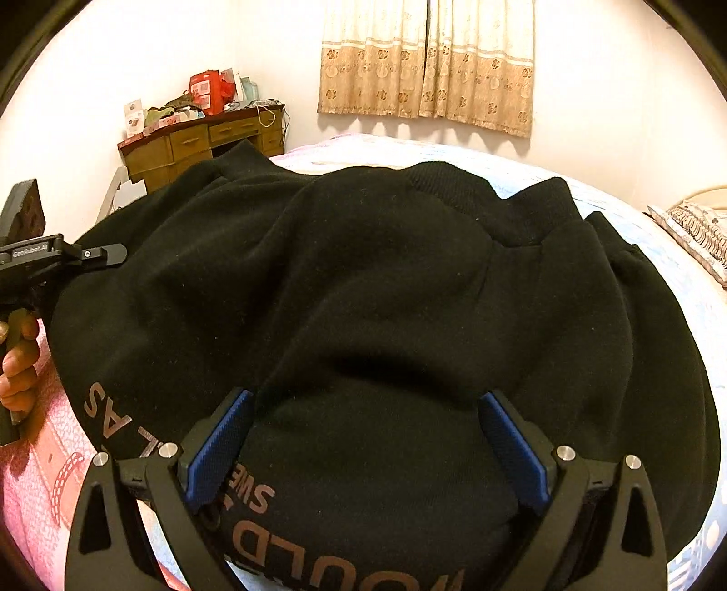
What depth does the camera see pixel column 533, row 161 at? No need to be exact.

140 cm

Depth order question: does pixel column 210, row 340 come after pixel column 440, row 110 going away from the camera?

no

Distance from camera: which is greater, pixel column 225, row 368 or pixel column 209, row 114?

pixel column 209, row 114

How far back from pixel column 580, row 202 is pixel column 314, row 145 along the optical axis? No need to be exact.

22 cm

